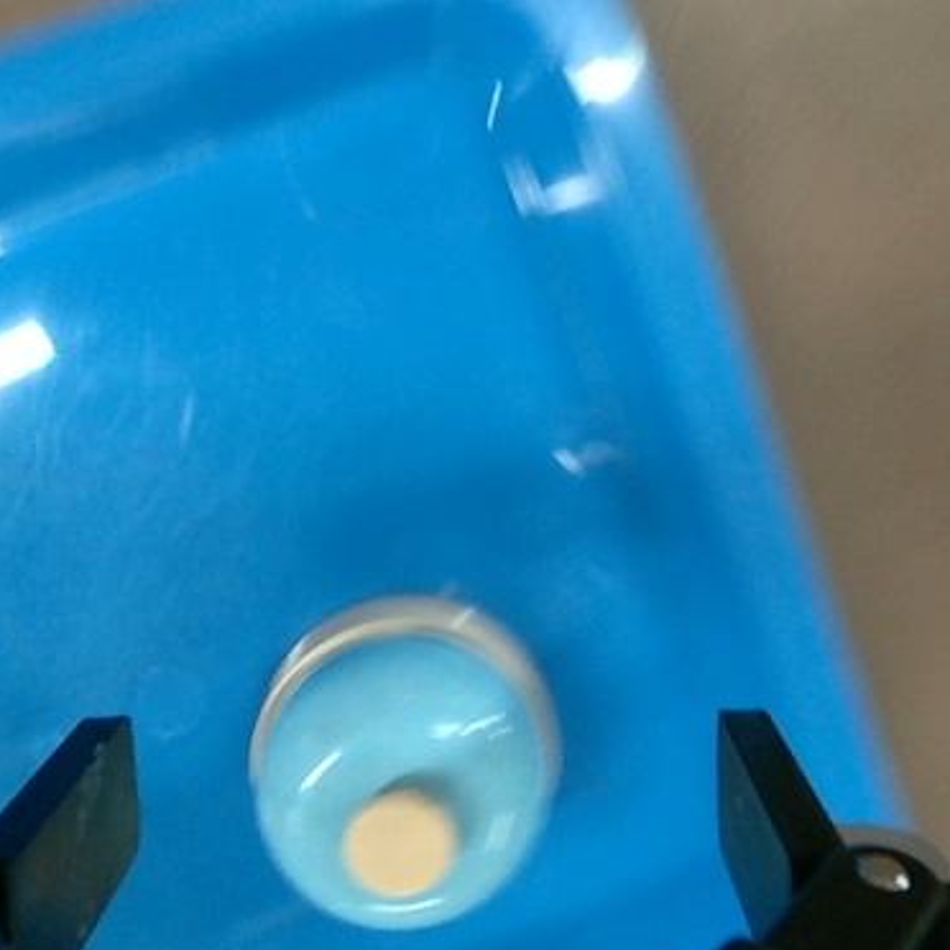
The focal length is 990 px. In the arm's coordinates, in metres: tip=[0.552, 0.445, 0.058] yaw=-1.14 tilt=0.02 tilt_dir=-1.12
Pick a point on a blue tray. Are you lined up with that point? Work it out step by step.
Blue tray: pixel (277, 292)
Spot straight below the gripper: (432, 652)
Offset right in the picture ≈ -0.032 m
Offset up in the picture ≈ 0.071 m
Picture right, in the arm's axes = (cos(yaw), sin(yaw)) = (cos(-1.14), sin(-1.14)) = (0.418, -0.909)
Picture up, in the arm's axes = (-sin(yaw), cos(yaw)) = (0.909, 0.418)
Move = offset right · picture right + offset up · picture up = -0.032 · (0.418, -0.909) + 0.071 · (0.909, 0.418) = (0.051, 0.059) m
Target = tip + move = (0.552, 0.445) + (0.051, 0.059) = (0.603, 0.504) m
Length of the move = √(0.051² + 0.059²) = 0.078 m
Lined up (within 0.02 m)? 0.078 ≥ 0.02, so no
